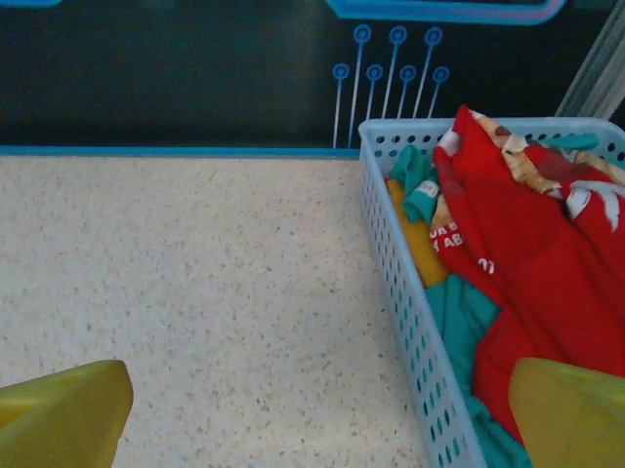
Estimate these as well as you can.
Compute the norm of the vector from the spot at (326, 39) to the spot at (137, 171). In cm, please.
24.6 cm.

How far into the scene is the spot at (137, 171), counting from the camera? In cm, please.
41.8 cm.

How much is the distance from the spot at (477, 377) to the spot at (177, 449)? In cm, please.
18.7 cm.

Report the depth value at the spot at (477, 377). In cm, please.
22.3 cm.

From this vantage point, how far off is the spot at (235, 212)? In cm, please.
38.0 cm.

